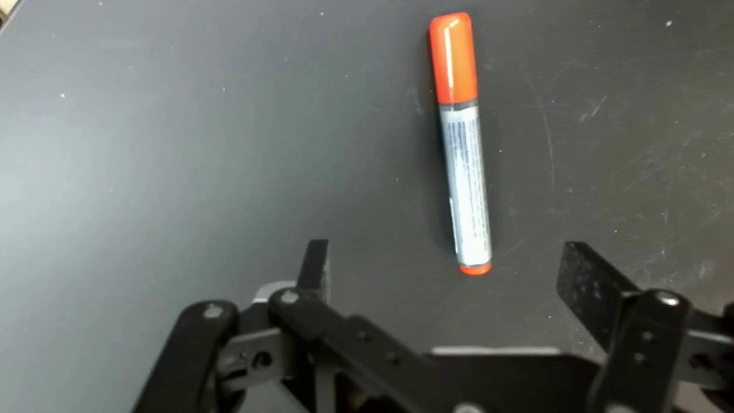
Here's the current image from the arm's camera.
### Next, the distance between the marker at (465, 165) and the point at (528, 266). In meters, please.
0.087m

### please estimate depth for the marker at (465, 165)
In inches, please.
8.1in

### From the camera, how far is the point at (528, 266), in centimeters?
25.3cm

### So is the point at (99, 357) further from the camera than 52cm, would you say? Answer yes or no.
no

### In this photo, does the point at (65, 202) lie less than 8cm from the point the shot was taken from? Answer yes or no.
no

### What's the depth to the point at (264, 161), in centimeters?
20.9cm

